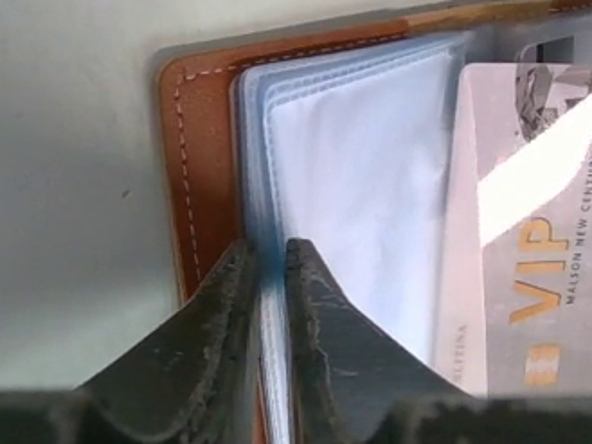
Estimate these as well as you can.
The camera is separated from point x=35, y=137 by 123 mm.
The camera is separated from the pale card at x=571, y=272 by 181 mm.
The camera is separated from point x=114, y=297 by 140 mm.
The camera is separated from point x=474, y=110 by 164 mm.
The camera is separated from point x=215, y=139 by 141 mm.
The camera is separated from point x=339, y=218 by 156 mm.
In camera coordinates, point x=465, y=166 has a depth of 170 mm.
